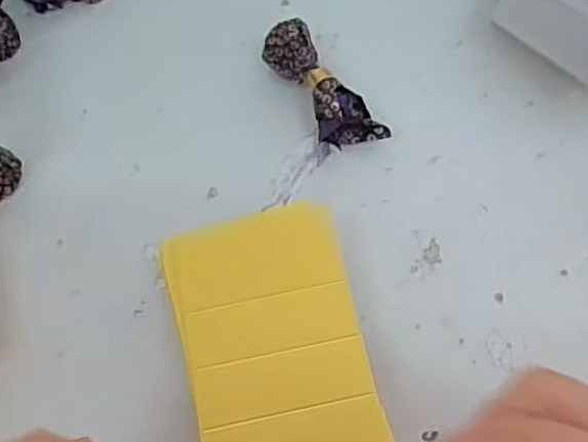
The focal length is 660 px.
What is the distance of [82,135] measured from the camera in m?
0.402

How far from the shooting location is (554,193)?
14.32 inches

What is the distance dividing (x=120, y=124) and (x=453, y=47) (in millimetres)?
213

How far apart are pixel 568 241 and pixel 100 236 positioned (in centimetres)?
25.7

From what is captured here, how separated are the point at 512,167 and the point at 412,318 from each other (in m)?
0.109

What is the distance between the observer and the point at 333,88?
37.9 centimetres

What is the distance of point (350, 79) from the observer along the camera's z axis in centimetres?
41.3

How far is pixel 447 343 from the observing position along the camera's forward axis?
331 mm

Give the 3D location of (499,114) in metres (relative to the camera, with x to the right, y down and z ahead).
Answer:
(0.123, -0.064, 0.389)

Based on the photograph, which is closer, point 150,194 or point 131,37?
point 150,194

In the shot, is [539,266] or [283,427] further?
[539,266]

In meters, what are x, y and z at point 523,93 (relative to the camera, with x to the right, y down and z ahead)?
(0.139, -0.077, 0.395)

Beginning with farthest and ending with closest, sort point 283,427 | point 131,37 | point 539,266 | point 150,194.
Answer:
point 131,37, point 150,194, point 539,266, point 283,427

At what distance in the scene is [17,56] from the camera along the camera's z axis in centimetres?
43.4

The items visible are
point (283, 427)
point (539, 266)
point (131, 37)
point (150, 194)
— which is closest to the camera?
point (283, 427)

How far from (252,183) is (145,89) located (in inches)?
3.82

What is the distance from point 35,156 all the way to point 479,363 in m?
0.278

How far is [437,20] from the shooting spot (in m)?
0.427

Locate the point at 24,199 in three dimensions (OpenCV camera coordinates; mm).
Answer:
(-154, -13, 384)

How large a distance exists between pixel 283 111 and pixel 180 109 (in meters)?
0.064

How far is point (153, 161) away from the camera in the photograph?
39.2 centimetres

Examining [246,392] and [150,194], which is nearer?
[246,392]

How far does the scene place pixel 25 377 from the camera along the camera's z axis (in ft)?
1.110
